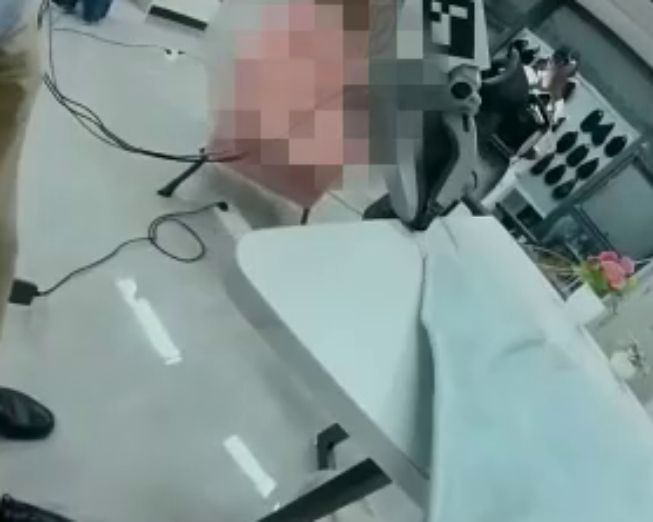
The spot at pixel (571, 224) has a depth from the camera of 10 feet.
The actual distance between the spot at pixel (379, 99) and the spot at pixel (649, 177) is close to 12 feet.
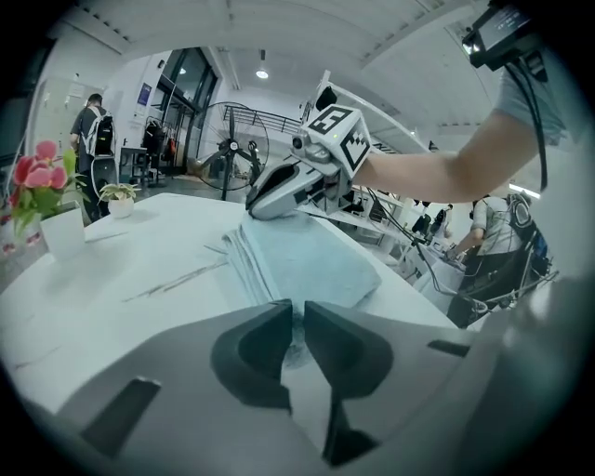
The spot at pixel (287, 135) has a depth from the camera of 20 feet.
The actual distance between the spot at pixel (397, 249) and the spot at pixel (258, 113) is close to 25 feet.
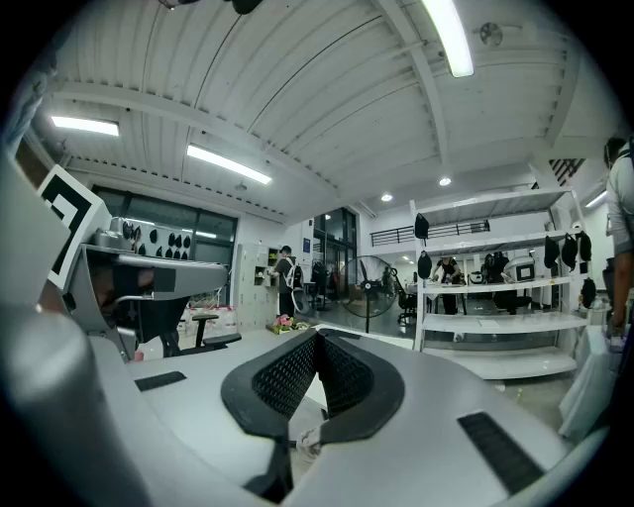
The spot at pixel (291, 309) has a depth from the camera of 9 feet.
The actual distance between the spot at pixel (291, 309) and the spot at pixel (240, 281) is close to 4 feet.
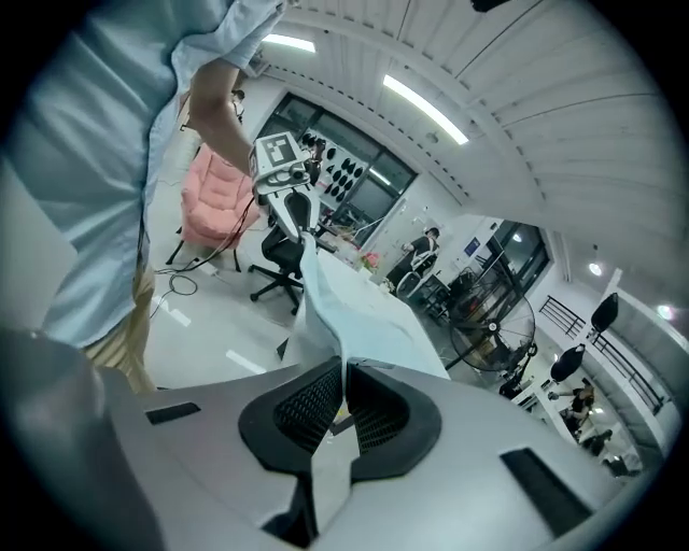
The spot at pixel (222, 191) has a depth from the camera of 4 feet.
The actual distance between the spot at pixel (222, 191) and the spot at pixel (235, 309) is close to 3 feet.
